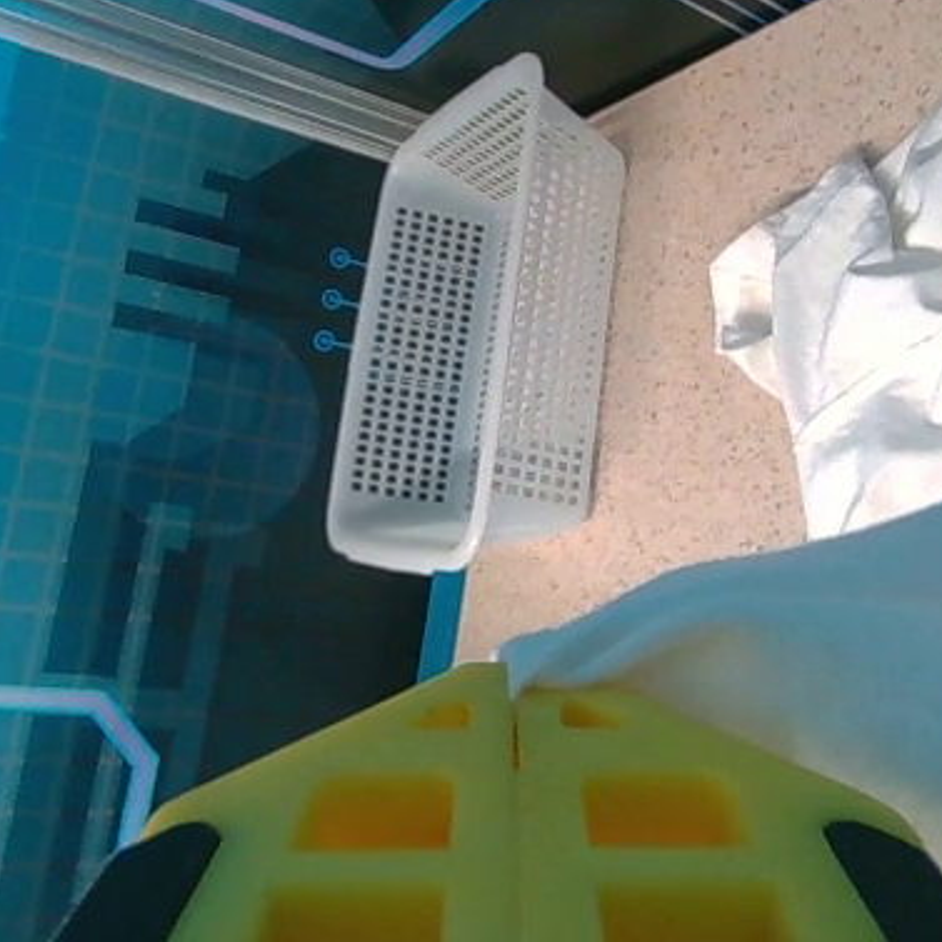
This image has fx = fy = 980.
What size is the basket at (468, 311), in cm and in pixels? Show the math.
True span ~ 34.2 cm
Opposite edges: (451, 568), (507, 64)
Span in pixels = sqrt((507 - 451)**2 + (568 - 64)**2) = 507 px
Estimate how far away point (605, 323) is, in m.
0.682
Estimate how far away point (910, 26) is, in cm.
50.6
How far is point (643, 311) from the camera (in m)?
0.658
